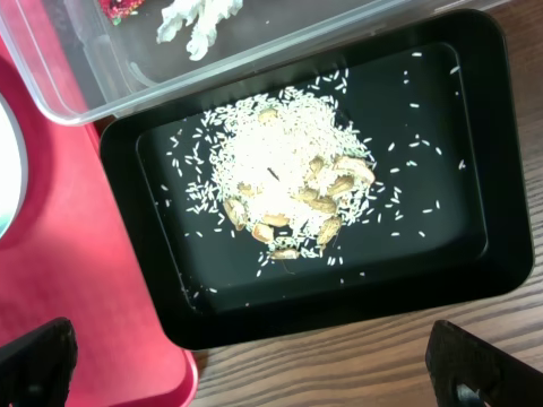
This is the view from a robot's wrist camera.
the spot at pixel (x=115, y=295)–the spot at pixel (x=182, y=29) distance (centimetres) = 22.9
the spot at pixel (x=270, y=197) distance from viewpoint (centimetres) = 28.5
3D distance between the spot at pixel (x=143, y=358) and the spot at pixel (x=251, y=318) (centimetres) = 11.6
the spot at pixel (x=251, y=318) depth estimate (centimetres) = 30.7
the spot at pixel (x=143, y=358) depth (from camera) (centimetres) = 33.3
